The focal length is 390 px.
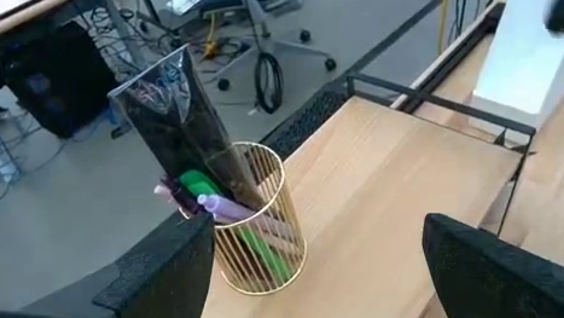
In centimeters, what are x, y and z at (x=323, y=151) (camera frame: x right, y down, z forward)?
(4.4, -0.8, 42.3)

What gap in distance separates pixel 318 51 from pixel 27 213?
1.768m

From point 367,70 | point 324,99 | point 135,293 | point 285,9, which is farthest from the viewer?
point 367,70

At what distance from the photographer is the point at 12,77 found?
80.38 inches

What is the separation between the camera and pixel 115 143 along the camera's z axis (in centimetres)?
219.2

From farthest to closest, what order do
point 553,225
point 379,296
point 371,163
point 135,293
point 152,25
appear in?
point 152,25, point 553,225, point 371,163, point 379,296, point 135,293

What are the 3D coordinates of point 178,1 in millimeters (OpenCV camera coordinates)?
(-751, -1136, 2844)

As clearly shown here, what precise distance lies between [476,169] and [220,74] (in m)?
2.193

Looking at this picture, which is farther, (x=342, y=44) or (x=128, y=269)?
(x=342, y=44)

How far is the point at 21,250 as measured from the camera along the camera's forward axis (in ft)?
5.876

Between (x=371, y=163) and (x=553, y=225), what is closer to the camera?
(x=371, y=163)

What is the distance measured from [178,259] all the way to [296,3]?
187.6 cm

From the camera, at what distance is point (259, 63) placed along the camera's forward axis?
1889mm

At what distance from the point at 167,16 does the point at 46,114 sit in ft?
3.894

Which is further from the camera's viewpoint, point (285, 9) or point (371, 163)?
point (285, 9)

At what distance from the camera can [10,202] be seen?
2037 millimetres

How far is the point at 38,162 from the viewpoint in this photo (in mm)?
2227

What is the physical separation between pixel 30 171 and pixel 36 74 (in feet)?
1.759

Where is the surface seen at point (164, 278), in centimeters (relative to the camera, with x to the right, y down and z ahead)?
(-2.2, 2.2, 7.2)

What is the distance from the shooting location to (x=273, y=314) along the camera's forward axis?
1.019 feet

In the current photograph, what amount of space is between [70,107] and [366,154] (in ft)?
7.521

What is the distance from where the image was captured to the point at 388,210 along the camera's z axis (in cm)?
35.4

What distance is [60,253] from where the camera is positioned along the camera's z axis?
1.725m
